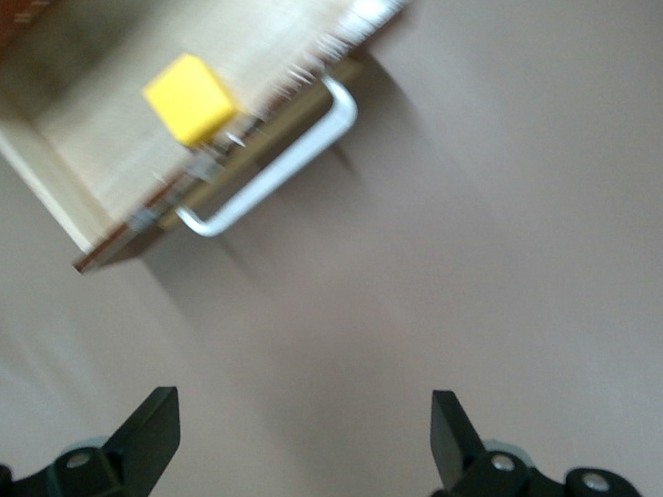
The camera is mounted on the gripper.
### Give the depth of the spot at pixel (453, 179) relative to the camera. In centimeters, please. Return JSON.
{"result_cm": 45.2}

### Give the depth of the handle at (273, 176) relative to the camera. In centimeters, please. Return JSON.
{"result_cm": 34.3}

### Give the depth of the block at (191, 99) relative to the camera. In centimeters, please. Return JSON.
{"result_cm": 32.5}

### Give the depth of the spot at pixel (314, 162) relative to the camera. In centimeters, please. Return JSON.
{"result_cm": 47.3}

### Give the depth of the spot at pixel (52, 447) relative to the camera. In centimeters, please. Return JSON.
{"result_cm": 55.8}

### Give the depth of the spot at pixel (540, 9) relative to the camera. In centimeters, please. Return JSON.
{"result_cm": 42.4}

